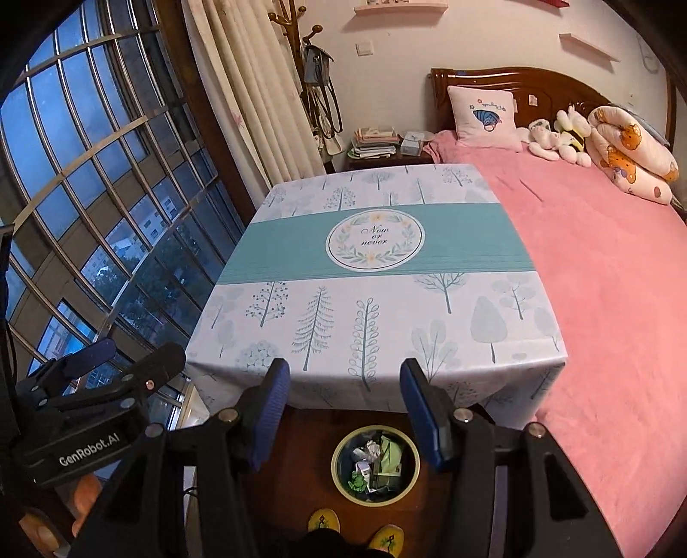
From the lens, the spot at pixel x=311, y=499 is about 74 centimeters away.
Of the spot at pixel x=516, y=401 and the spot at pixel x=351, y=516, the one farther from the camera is the spot at pixel x=351, y=516.
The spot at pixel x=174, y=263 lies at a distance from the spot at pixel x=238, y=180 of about 43 centimeters.
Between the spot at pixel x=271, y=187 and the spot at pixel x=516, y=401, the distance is 104 centimeters.
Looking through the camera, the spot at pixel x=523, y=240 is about 62 centimeters away.
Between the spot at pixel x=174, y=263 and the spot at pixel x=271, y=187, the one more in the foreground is the spot at pixel x=174, y=263.
